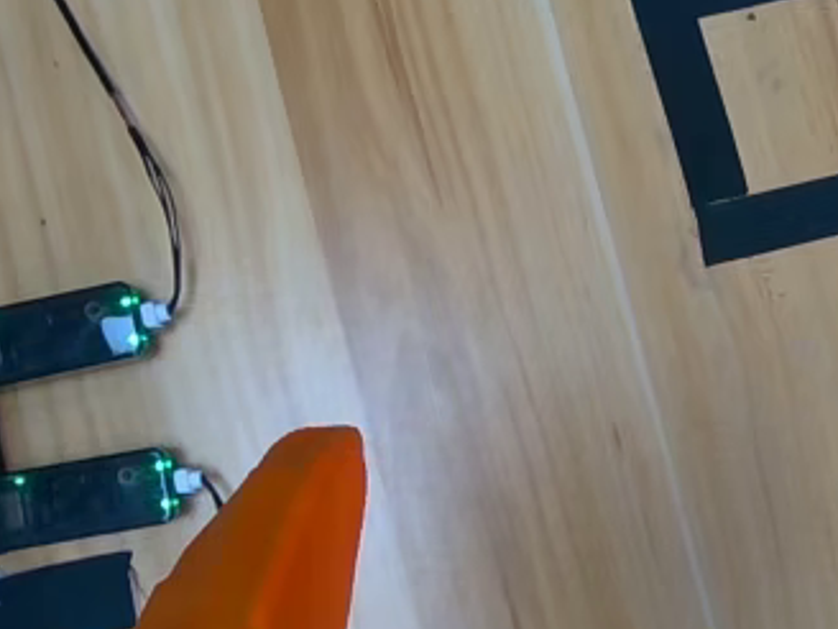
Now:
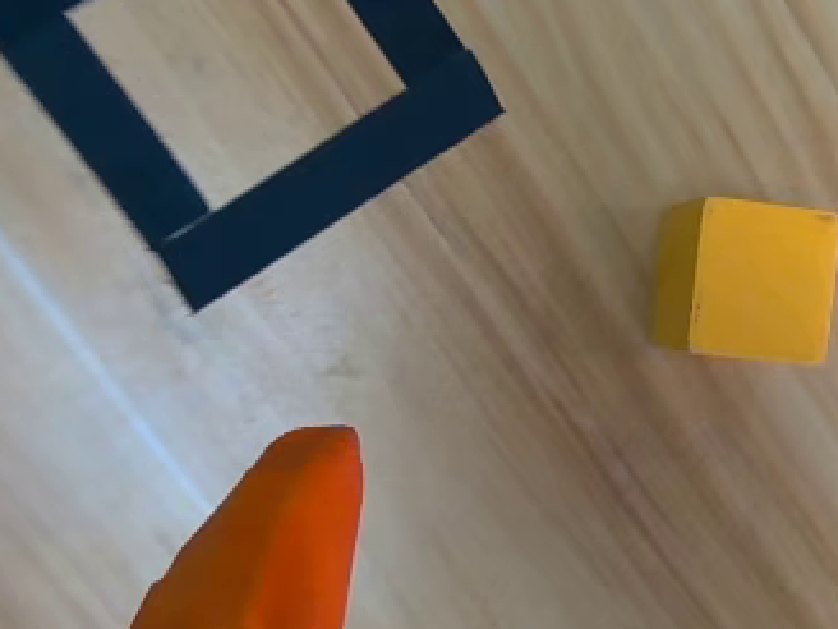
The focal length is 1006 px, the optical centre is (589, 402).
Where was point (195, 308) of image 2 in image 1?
[708, 262]
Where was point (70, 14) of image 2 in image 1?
[701, 20]
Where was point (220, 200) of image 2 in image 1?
[757, 188]
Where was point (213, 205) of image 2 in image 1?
[750, 190]
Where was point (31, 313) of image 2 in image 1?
[588, 223]
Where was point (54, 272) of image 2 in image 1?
[617, 199]
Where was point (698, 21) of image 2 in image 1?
out of view
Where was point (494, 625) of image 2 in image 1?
out of view
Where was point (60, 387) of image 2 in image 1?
[586, 286]
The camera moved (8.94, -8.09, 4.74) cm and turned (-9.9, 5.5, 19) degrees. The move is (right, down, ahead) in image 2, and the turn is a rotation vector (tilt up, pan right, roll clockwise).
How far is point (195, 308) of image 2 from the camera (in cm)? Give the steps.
Match in image 1: (708, 262)
Lens distortion: small
Corrected for the turn = (708, 262) rotated by (9.9, -5.5, -19) degrees = (532, 66)
Shift in x = 532 − 195 = 337 px
Pixels from centre = 532 − 589 = -57 px
Depth = (focal length × move right − pixels from centre × move ahead) / shift = (1006 × 8.94 − (-57) × 4.74) / 337 = (8993.64 − (-270.18)) / 337 = 9263.82 / 337 = 27.5 cm
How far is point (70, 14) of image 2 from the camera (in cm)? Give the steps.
Match in image 1: (701, 20)
Lens distortion: small
Corrected for the turn = (701, 20) rotated by (9.9, -5.5, -19) degrees = (439, -193)
Shift in x = 439 − 70 = 369 px
Pixels from centre = 439 − 589 = -150 px
Depth = (focal length × move right − pixels from centre × move ahead) / shift = (1006 × 8.94 − (-150) × 4.74) / 369 = (8993.64 − (-711)) / 369 = 9704.64 / 369 = 26.3 cm
